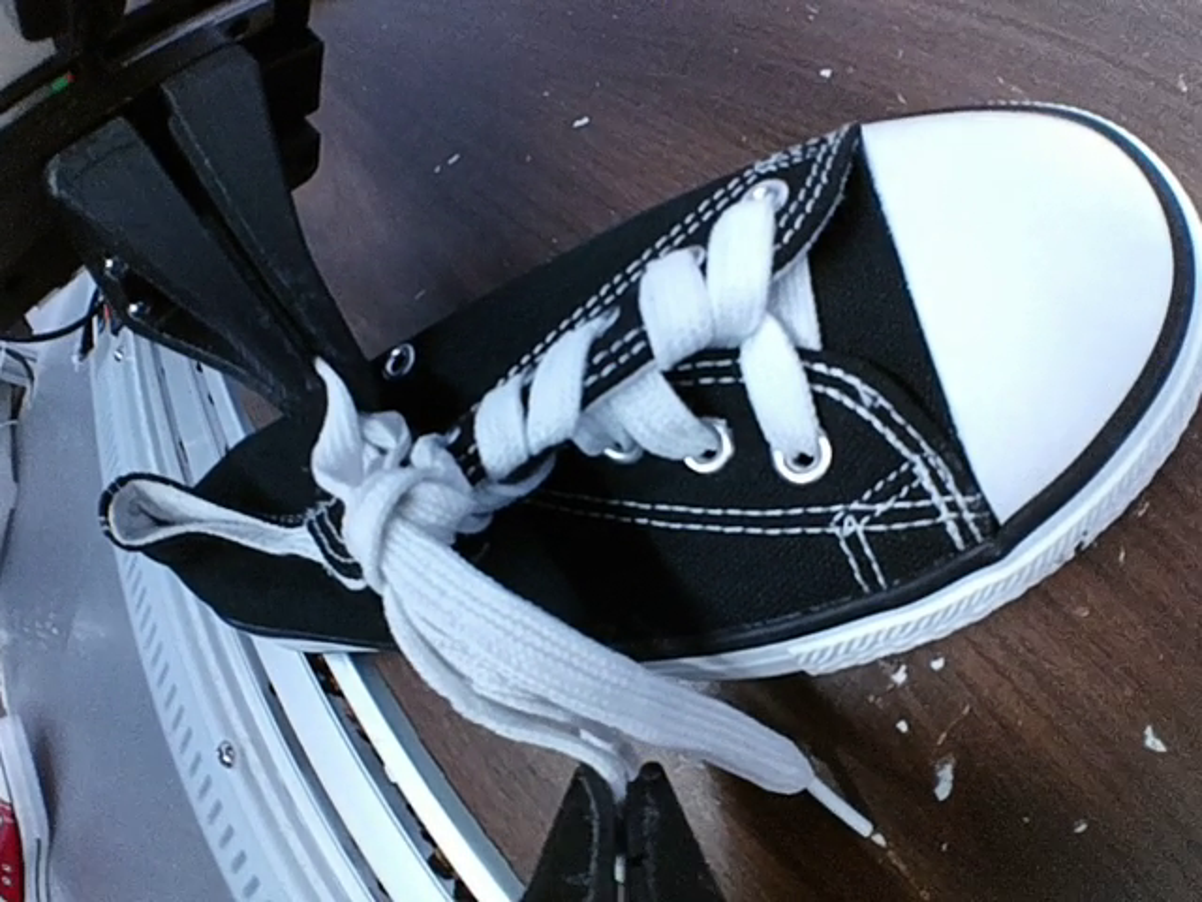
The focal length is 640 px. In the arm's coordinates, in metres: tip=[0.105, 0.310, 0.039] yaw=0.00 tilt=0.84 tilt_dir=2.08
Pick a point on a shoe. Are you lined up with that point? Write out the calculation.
Shoe: at (795, 423)
Where the gripper would land if it went straight down: (695, 755)
Error right in the picture ~ 0.032 m
Error up in the picture ~ 0.053 m
Picture right, in the arm's axes = (cos(yaw), sin(yaw)) = (cos(0.00), sin(0.00)) = (1.000, 0.000)
Picture up, in the arm's axes = (-sin(yaw), cos(yaw)) = (0.000, 1.000)
Move = error right * picture right + error up * picture up = 0.032 * (1.000, 0.000) + 0.053 * (0.000, 1.000) = (0.032, 0.053) m
Goal = tip + move = (0.105, 0.310) + (0.032, 0.053) = (0.137, 0.363) m
Length of the move = sqrt(0.032**2 + 0.053**2) = 0.062 m
Lined up (within 0.02 m)? 0.062 >= 0.02, so no
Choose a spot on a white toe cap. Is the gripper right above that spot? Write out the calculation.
White toe cap: at (1028, 226)
Where the gripper would land if it went straight down: (695, 755)
Error right in the picture ~ 0.072 m
Error up in the picture ~ 0.075 m
Picture right, in the arm's axes = (cos(yaw), sin(yaw)) = (cos(0.00), sin(0.00)) = (1.000, 0.000)
Picture up, in the arm's axes = (-sin(yaw), cos(yaw)) = (0.000, 1.000)
Move = error right * picture right + error up * picture up = 0.072 * (1.000, 0.000) + 0.075 * (0.000, 1.000) = (0.072, 0.075) m
Goal = tip + move = (0.105, 0.310) + (0.072, 0.075) = (0.177, 0.385) m
Length of the move = sqrt(0.072**2 + 0.075**2) = 0.104 m
Lined up (within 0.02 m)? 0.104 >= 0.02, so no
